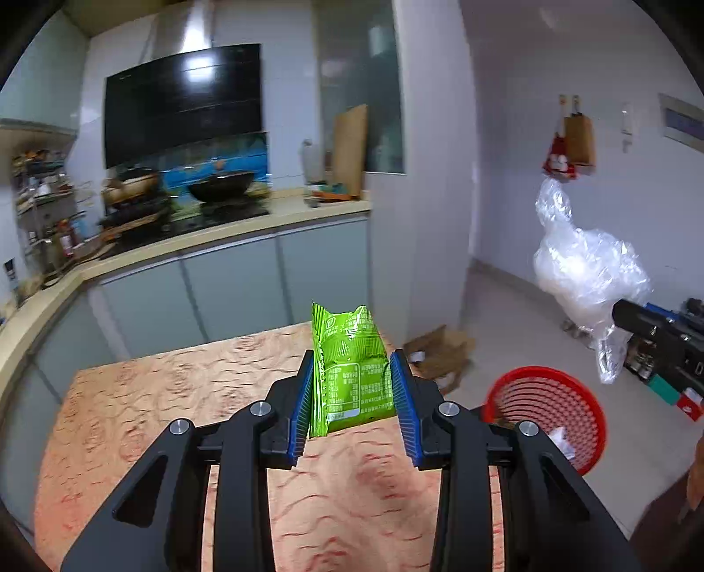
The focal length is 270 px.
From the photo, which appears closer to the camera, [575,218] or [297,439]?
[297,439]

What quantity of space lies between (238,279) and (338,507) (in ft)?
2.85

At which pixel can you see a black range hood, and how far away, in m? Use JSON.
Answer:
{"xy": [183, 99], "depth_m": 0.849}

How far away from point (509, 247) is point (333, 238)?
5.353 feet

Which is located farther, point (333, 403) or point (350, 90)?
point (350, 90)

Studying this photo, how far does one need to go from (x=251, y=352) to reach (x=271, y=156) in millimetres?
1224

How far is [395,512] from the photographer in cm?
19.2

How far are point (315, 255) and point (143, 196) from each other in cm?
77.9

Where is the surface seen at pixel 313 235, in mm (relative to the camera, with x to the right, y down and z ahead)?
(-145, -214, 1000)

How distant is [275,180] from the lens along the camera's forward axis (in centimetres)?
134.9

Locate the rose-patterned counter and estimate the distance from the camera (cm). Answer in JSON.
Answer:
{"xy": [145, 405], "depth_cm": 29.7}

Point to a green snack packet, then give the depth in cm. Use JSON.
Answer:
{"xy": [350, 368], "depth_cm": 10.1}

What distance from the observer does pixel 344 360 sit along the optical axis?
0.336ft

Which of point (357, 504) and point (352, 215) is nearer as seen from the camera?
point (357, 504)

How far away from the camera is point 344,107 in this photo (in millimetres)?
1039

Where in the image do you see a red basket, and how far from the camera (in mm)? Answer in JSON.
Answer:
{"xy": [555, 405], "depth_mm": 330}

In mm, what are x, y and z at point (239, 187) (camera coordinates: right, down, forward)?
(-464, -434, 993)

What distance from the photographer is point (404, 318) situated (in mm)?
1051

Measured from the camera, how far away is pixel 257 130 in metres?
1.11

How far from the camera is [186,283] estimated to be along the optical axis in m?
0.84

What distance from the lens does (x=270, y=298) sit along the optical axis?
101.8cm

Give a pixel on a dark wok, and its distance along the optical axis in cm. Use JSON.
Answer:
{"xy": [221, 184], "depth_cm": 88.3}
